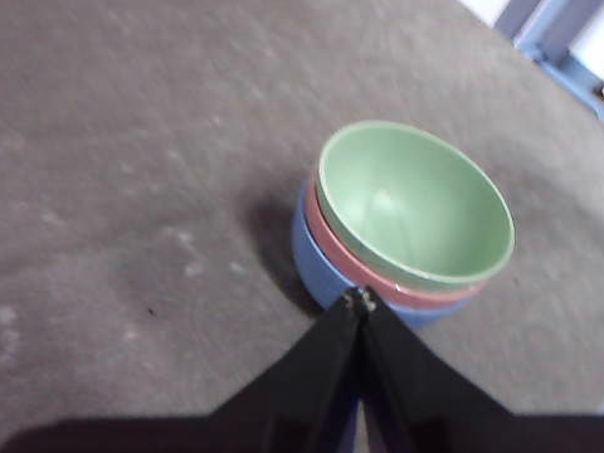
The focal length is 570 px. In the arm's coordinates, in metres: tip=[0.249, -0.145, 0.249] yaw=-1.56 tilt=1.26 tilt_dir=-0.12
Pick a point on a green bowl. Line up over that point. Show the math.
Green bowl: at (414, 201)
Spot straight below the gripper: below the picture
Error right in the picture ~ 0.125 m
Error up in the picture ~ 0.284 m
Picture right, in the arm's axes = (cos(yaw), sin(yaw)) = (cos(-1.56), sin(-1.56)) = (0.011, -1.000)
Picture up, in the arm's axes = (-sin(yaw), cos(yaw)) = (1.000, 0.011)
Move = error right * picture right + error up * picture up = 0.125 * (0.011, -1.000) + 0.284 * (1.000, 0.011) = (0.285, -0.122) m
Goal = tip + move = (0.249, -0.145) + (0.285, -0.122) = (0.534, -0.267) m
Distance to move = sqrt(0.285**2 + (-0.122)**2) = 0.310 m
Lined up to begin with (within 0.02 m)? 0.310 >= 0.02, so no
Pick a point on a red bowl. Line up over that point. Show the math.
Red bowl: at (334, 244)
Spot straight below the gripper: below the picture
Error right in the picture ~ 0.043 m
Error up in the picture ~ 0.171 m
Picture right, in the arm's axes = (cos(yaw), sin(yaw)) = (cos(-1.56), sin(-1.56)) = (0.011, -1.000)
Picture up, in the arm's axes = (-sin(yaw), cos(yaw)) = (1.000, 0.011)
Move = error right * picture right + error up * picture up = 0.043 * (0.011, -1.000) + 0.171 * (1.000, 0.011) = (0.171, -0.041) m
Goal = tip + move = (0.249, -0.145) + (0.171, -0.041) = (0.420, -0.186) m
Distance to move = sqrt(0.171**2 + (-0.041)**2) = 0.176 m
Lined up to begin with (within 0.02 m)? 0.176 >= 0.02, so no
